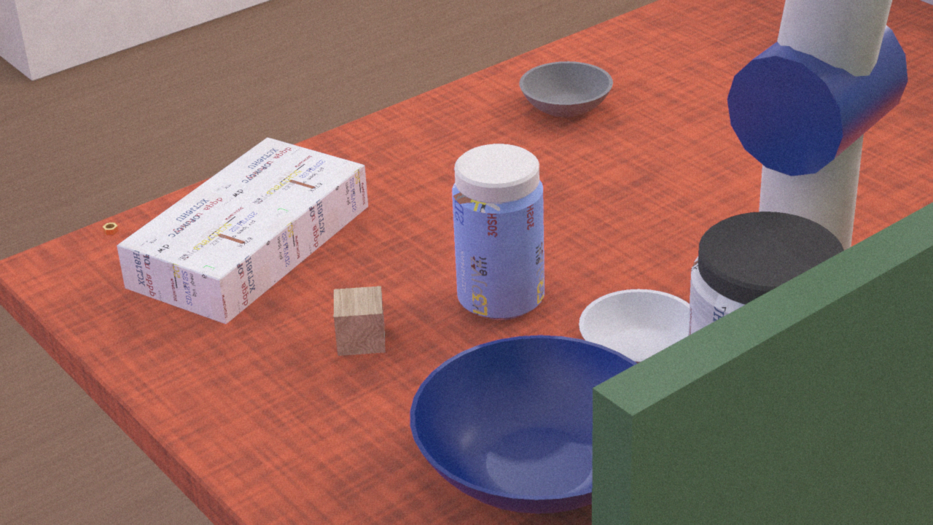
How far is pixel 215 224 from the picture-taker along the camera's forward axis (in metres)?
1.132

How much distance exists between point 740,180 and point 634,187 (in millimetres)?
82

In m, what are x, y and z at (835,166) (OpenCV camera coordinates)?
(0.227, -0.059, 0.977)

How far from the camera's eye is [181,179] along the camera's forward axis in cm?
253.4

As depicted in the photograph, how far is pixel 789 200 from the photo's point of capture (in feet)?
3.266

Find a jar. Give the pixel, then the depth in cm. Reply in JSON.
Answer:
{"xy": [498, 231], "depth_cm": 104.0}

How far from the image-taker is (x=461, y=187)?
104.0cm

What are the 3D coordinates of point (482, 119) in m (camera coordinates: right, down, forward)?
(0.013, -0.119, 1.324)

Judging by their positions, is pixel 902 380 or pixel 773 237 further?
pixel 773 237

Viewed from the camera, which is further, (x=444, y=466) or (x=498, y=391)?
(x=498, y=391)

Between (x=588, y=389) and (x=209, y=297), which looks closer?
(x=588, y=389)

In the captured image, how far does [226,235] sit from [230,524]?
248 millimetres

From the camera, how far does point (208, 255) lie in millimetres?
1099

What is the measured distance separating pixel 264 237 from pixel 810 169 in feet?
1.262

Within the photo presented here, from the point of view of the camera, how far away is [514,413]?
991 millimetres

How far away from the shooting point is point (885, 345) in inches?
24.66

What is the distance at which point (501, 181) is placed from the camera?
102.7 centimetres

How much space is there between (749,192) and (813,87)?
28.7 cm
